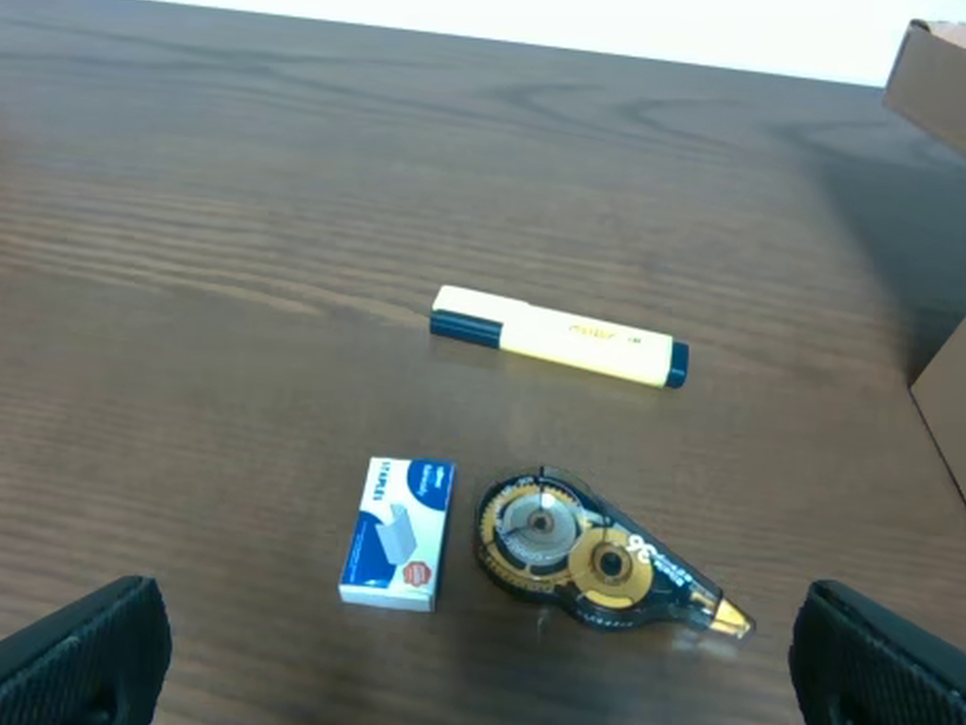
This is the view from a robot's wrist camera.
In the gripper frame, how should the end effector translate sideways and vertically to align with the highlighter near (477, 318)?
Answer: 0.002 meters to the right, 0.040 meters down
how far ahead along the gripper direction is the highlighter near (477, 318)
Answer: 0.217 meters
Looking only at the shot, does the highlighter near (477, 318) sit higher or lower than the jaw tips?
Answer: higher
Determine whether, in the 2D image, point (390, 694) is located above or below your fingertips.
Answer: below
